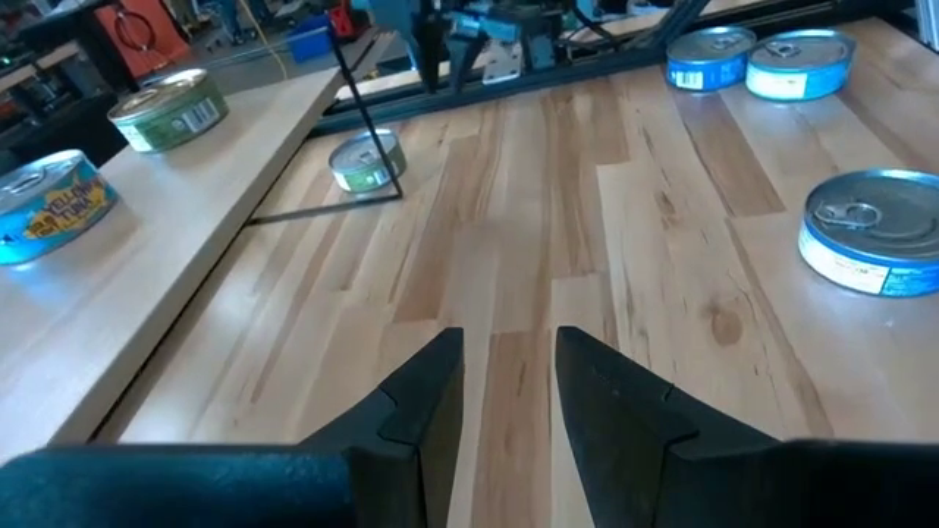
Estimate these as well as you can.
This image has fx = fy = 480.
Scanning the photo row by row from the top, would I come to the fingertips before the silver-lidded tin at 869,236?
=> No.
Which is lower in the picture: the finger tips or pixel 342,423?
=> In the picture, pixel 342,423 appears lower than the finger tips.
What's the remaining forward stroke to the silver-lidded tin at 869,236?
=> 17.1 cm forward.
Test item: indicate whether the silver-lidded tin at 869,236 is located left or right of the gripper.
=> My answer: right.
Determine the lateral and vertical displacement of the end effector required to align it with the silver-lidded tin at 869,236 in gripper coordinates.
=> Shift 22.3 cm right and 2.2 cm down.
